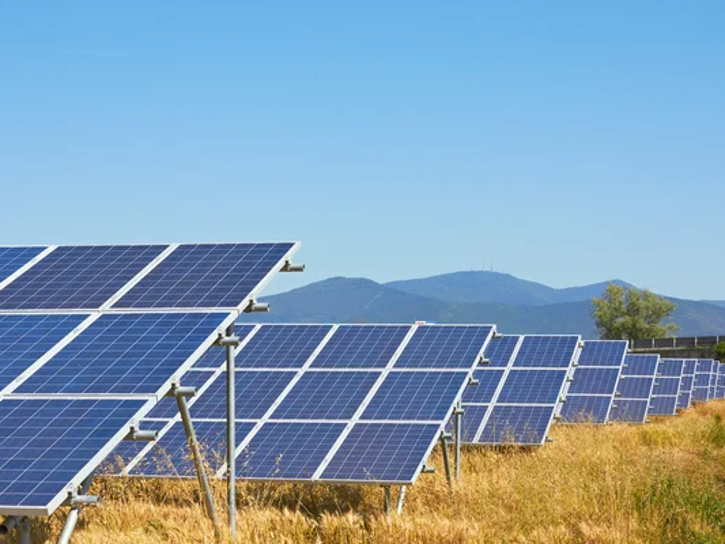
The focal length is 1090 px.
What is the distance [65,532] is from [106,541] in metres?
2.42

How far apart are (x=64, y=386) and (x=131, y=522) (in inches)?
141

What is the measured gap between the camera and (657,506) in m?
13.0

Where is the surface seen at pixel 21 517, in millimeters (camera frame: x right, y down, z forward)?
(-2728, 1962, 8692)

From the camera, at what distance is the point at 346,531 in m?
11.5

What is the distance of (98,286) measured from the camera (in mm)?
12208

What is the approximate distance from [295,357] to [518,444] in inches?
192

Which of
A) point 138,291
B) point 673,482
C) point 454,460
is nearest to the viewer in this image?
point 138,291

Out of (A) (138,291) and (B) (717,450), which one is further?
(B) (717,450)

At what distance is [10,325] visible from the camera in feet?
36.7

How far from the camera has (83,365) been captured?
10.2 m

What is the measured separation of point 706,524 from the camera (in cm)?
1262

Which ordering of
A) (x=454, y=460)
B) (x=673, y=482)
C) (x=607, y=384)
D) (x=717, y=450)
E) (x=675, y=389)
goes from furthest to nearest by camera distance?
1. (x=675, y=389)
2. (x=607, y=384)
3. (x=717, y=450)
4. (x=454, y=460)
5. (x=673, y=482)

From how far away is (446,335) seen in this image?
17760mm

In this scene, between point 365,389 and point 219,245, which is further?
point 365,389

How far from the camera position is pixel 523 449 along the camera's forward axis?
829 inches

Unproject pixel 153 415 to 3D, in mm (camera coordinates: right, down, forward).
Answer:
(-3142, 2153, 16311)

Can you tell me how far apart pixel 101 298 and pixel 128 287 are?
37cm

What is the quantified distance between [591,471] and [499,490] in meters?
2.96

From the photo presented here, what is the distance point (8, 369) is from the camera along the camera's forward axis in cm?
1019

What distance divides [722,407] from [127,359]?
36947 millimetres

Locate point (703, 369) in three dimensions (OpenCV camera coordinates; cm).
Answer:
(1667, 475, 5296)
